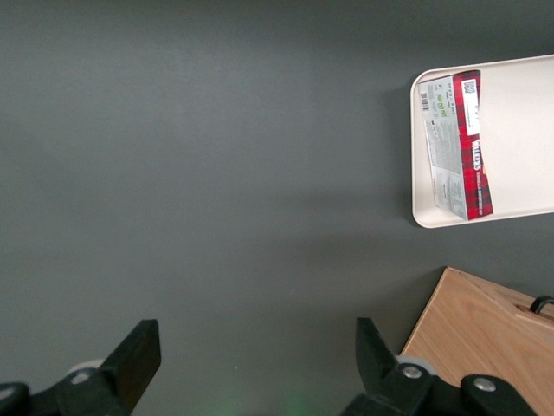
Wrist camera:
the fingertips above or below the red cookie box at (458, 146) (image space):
below
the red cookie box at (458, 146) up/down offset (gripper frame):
9.3 centimeters up
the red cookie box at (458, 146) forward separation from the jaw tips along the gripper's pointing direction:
33.1 centimeters
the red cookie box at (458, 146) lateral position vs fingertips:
26.9 centimeters to the right
